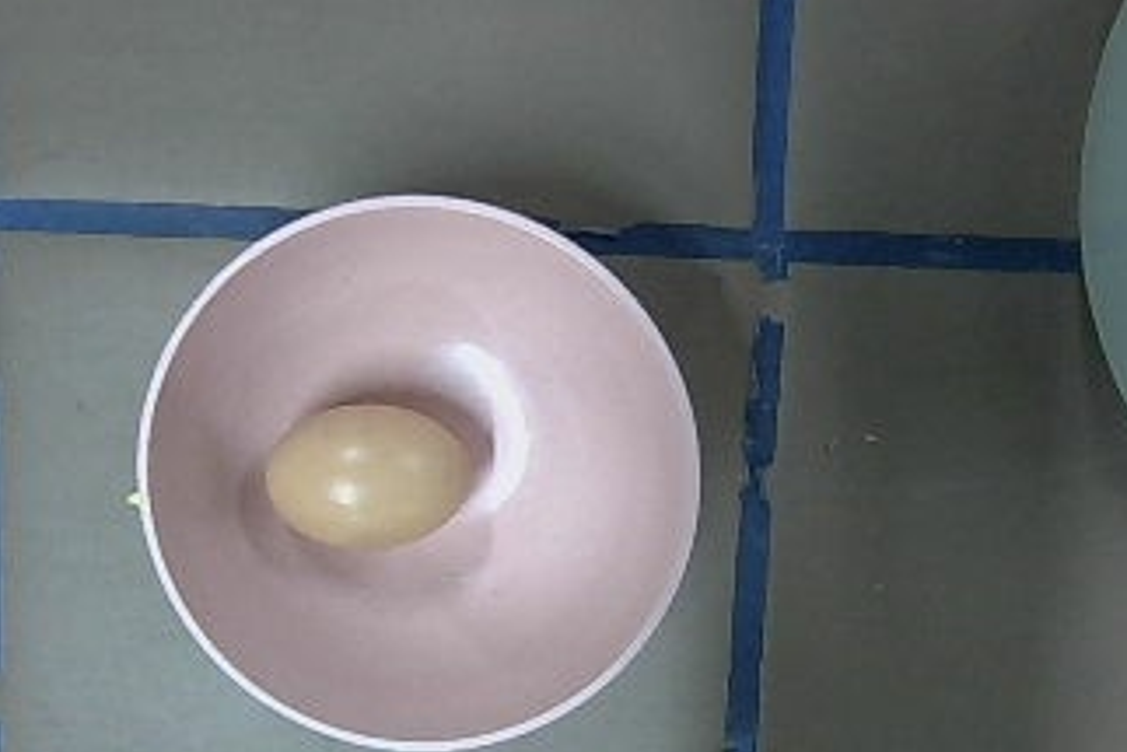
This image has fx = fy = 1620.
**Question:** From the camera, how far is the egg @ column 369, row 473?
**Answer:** roughly 461 mm

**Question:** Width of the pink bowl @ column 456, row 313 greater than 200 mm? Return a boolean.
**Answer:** false

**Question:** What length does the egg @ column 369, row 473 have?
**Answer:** roughly 61 mm

